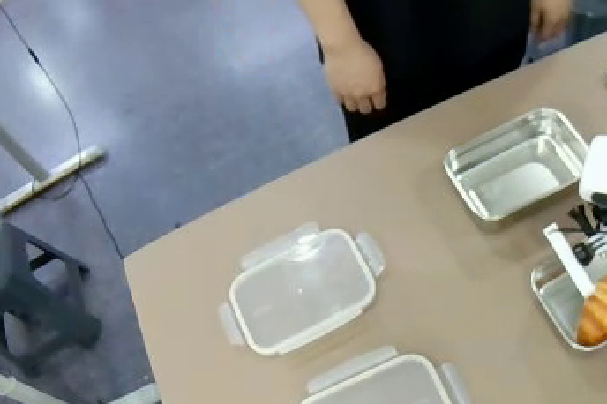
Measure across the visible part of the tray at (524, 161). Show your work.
True size ≈ 18.4 cm
Edges: (461, 194), (578, 136)
Apparent size = √((578 - 461)² + (194 - 136)²) = 131 px
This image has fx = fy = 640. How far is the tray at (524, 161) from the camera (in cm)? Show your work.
Distance = focal length × true size / apparent size = 640 × 18.4 / 131 = 89.9 cm
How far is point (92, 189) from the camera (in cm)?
217.3
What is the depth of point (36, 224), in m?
2.152
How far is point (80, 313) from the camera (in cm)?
183.9
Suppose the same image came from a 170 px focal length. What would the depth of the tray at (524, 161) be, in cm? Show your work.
Distance = focal length × true size / apparent size = 170 × 18.4 / 131 = 23.9 cm
